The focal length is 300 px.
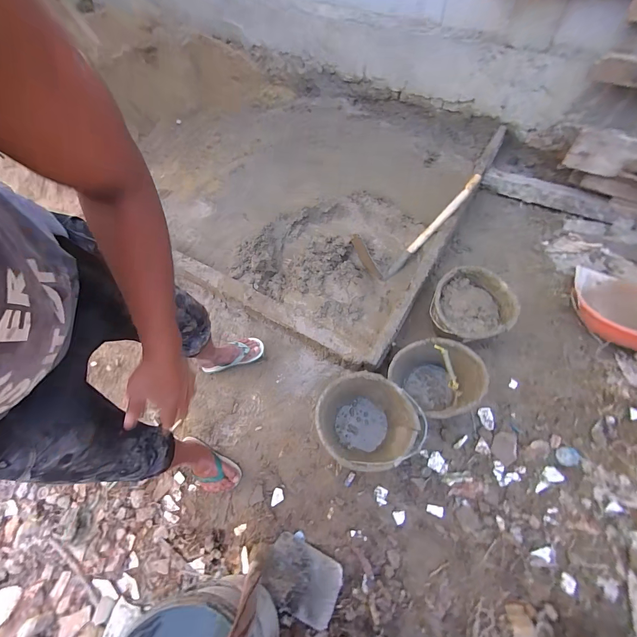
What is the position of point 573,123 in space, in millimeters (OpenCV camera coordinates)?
(1399, -1069, 1664)

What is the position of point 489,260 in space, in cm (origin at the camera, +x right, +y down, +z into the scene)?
(85.6, -29.3, 152.0)

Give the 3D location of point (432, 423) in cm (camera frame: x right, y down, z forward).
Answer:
(42.2, 39.0, 112.6)

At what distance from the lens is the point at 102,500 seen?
3.418 feet

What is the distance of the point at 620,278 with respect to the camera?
1374 millimetres

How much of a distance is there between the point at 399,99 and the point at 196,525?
2.598 meters

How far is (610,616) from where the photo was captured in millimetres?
833

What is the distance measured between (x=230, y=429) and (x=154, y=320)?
85.4 centimetres

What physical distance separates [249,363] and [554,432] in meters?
1.170

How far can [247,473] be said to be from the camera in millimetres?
1068

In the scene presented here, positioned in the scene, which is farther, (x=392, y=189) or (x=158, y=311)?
(x=392, y=189)

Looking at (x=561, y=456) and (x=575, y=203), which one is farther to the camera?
(x=575, y=203)

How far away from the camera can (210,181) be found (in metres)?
1.907

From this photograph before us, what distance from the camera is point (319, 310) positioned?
4.067ft

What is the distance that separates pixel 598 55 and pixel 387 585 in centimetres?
237.7

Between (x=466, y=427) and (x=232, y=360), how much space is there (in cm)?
90.0

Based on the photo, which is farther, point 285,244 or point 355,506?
point 285,244

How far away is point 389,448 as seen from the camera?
3.238 feet

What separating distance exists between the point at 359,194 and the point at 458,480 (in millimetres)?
1336

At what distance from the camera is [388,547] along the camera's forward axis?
0.942 m

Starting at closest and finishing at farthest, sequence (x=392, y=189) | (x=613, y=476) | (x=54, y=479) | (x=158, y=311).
(x=158, y=311) < (x=54, y=479) < (x=613, y=476) < (x=392, y=189)

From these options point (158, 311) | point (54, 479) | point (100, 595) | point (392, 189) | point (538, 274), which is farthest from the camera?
point (392, 189)

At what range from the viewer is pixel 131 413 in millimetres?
470
